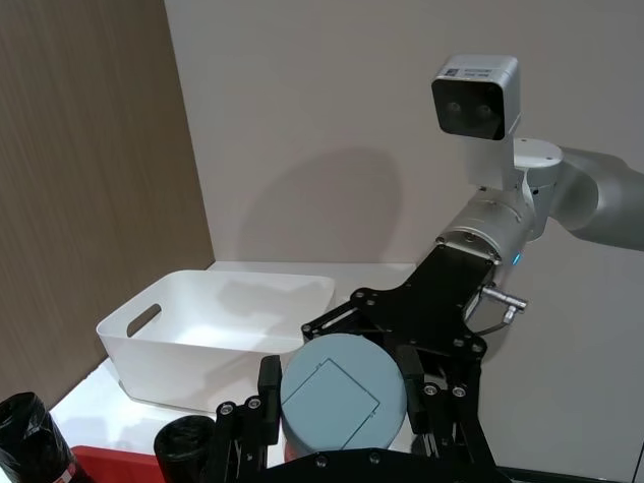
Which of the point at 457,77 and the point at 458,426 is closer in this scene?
the point at 458,426

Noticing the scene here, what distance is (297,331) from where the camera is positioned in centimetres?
66.2

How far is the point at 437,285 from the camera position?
0.869ft

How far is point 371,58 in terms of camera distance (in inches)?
28.96

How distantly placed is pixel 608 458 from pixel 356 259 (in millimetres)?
835

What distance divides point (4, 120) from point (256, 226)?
509mm

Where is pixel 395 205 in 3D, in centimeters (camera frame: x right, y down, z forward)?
(15.3, -7.5, 84.0)

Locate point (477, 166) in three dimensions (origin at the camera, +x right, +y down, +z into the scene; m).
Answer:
(0.107, -0.052, 0.273)

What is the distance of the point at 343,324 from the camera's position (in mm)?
255

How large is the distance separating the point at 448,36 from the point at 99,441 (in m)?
0.816

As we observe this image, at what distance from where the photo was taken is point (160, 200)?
2.570 feet

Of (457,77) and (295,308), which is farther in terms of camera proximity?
(295,308)

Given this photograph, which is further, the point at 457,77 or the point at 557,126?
the point at 557,126

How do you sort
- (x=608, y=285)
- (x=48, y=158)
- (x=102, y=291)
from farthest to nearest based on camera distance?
(x=608, y=285) > (x=102, y=291) > (x=48, y=158)

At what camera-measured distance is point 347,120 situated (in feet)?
2.592

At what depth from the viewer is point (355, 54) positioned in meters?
0.739

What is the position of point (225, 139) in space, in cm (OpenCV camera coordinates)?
(-20.8, -21.9, 86.1)

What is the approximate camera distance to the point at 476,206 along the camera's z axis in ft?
1.032

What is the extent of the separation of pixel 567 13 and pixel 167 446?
82.1cm

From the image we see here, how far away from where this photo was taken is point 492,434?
41.81 inches

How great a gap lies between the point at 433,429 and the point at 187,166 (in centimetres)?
82.9

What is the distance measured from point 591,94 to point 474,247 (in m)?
0.603

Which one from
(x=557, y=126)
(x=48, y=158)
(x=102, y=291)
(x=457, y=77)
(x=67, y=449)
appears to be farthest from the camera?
(x=557, y=126)
